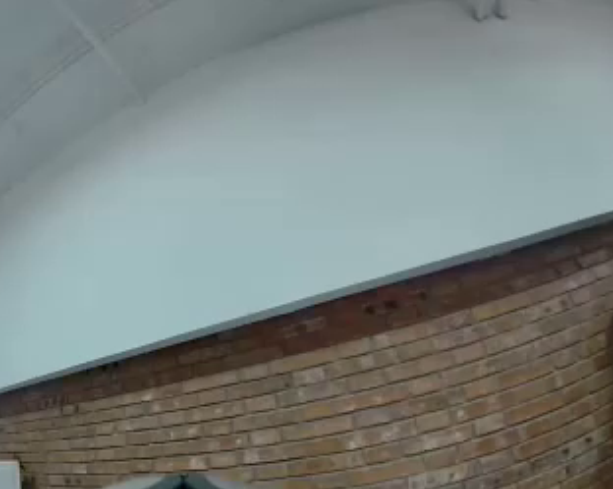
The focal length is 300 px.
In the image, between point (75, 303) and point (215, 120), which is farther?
point (215, 120)

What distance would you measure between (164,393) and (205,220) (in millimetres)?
730

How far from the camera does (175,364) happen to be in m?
1.016

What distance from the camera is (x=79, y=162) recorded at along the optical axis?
164.3cm

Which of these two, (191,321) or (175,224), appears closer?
(191,321)

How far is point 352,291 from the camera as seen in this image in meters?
1.016

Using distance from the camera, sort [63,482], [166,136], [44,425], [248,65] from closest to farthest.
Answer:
[63,482] < [44,425] < [166,136] < [248,65]

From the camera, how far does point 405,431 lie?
85.0 centimetres

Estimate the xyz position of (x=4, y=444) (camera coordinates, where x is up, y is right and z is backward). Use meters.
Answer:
(-1.056, -1.634, -0.802)

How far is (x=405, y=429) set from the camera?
0.853m

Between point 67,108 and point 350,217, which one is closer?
point 350,217

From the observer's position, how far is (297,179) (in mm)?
1223

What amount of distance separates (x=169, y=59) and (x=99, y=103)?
567mm

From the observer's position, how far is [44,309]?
107.6 cm

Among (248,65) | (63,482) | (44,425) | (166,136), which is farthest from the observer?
(248,65)

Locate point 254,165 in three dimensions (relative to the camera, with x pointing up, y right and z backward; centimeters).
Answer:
(33.8, -20.7, -129.8)

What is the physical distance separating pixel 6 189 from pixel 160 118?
162.5cm

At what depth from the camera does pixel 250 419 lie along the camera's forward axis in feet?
2.928

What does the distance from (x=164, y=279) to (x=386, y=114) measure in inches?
45.68

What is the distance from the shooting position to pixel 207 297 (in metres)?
1.001

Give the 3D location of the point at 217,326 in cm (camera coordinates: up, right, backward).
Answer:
(-27.9, -29.9, -96.6)

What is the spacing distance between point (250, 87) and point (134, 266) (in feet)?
3.751

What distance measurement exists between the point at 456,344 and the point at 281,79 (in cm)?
145.8
